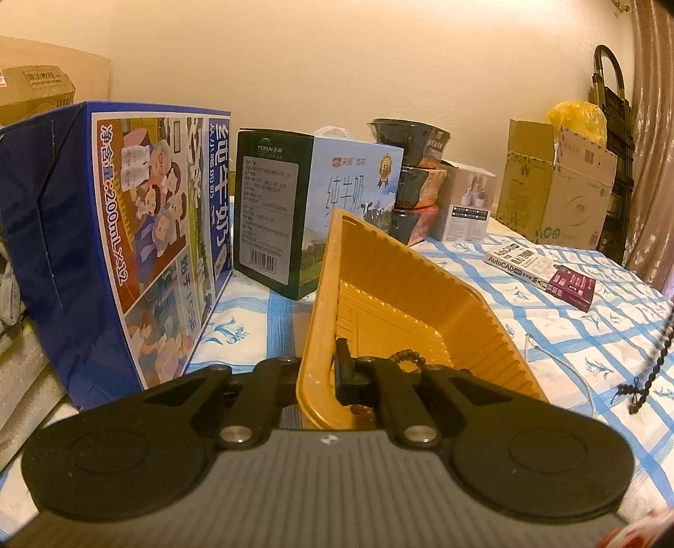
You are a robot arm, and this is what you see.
From the viewpoint of this photo, the spot at column 209, row 103 is 1.035 m away.
In this image, the depth of the spot at column 321, row 10 is roughly 0.919 m.
The camera sees the spot at column 187, row 194 at a depth of 0.240 m.
Of the spot at column 122, row 159 and the spot at column 456, row 33, the one in front from the camera's view is the spot at column 122, row 159.
As the crow flies, the spot at column 513, row 173 to the spot at column 187, row 194 is 1.100 m.
The z-distance from the camera to the spot at column 513, row 173 is 0.956 m.
